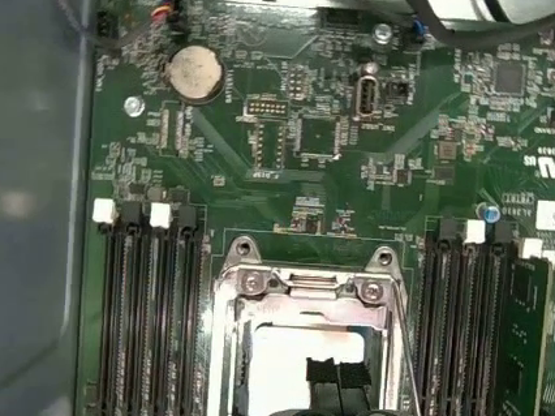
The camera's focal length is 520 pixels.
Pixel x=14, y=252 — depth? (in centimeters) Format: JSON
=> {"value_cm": 17}
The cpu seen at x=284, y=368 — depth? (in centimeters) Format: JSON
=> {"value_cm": 20}
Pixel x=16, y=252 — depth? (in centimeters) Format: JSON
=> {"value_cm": 17}
